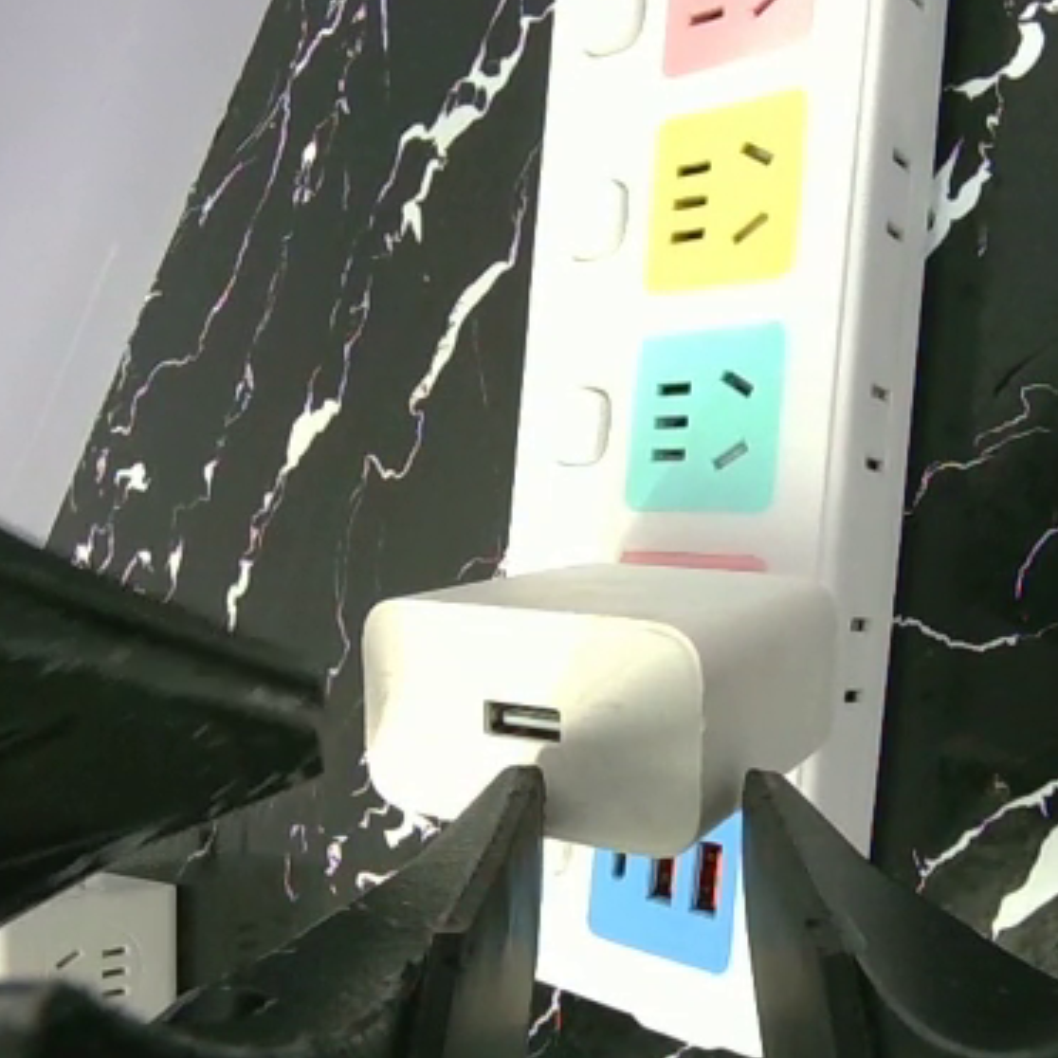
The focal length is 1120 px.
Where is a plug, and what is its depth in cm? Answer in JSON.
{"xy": [601, 701], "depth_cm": 14.3}
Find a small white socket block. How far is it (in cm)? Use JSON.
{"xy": [46, 951], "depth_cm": 32.9}
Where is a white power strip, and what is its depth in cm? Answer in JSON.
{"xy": [729, 268], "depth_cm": 20.4}
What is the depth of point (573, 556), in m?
0.225
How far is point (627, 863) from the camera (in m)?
0.217
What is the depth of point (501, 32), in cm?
28.6
